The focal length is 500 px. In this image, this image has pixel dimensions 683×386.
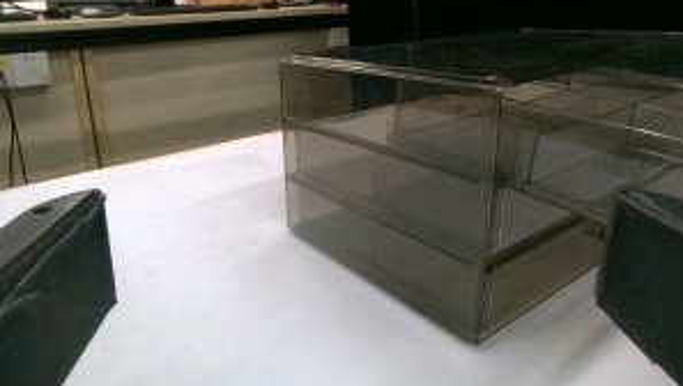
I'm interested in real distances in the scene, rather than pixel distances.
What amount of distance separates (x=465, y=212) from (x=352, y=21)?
1374 millimetres

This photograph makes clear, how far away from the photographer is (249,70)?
4.327 feet

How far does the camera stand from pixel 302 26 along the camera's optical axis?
138.9 cm

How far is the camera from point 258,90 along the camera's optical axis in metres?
1.36

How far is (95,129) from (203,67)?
12.00 inches

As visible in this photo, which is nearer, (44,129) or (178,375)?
(178,375)

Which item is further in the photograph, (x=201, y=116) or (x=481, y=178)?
(x=201, y=116)

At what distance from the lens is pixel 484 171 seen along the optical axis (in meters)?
0.19

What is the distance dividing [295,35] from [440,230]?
127.1cm

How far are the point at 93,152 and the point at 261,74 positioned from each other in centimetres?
48.3

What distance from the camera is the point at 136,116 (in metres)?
1.16

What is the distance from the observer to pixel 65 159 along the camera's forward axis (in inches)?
42.54

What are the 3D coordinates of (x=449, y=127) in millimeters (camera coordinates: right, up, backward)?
(42, 26, -199)

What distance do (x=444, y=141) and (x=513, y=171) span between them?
0.092ft

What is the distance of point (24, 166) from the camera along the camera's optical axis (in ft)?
3.38

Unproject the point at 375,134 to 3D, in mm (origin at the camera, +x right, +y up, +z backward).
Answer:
(16, 27, -232)

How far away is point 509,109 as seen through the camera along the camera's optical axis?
7.21 inches

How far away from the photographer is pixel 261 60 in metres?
1.33

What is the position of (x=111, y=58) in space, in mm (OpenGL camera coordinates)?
(-522, 306, -1084)

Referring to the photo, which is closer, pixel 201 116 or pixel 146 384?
pixel 146 384

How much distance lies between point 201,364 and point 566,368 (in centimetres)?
14.5
